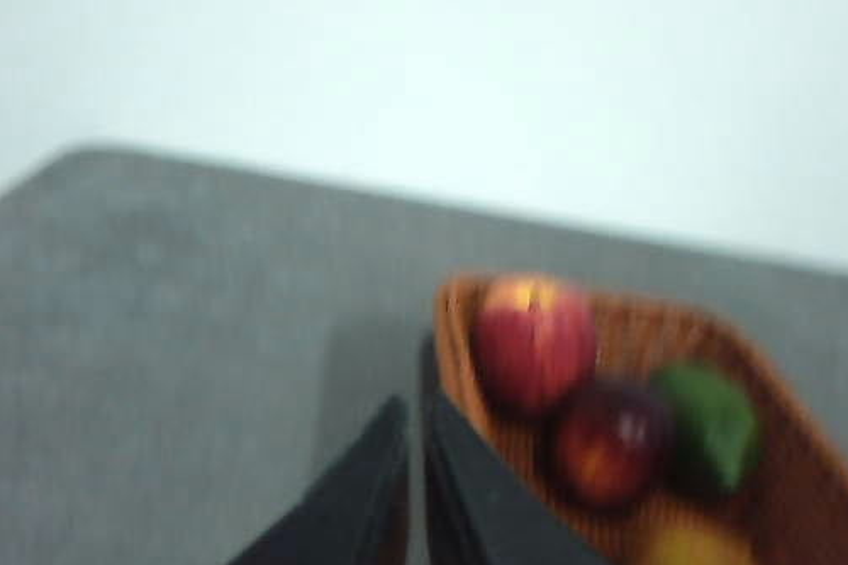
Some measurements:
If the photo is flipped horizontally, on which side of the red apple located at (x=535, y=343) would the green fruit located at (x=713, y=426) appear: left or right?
left
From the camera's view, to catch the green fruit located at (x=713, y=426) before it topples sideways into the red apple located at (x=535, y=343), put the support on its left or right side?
left
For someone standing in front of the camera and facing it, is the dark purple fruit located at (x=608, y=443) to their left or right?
left
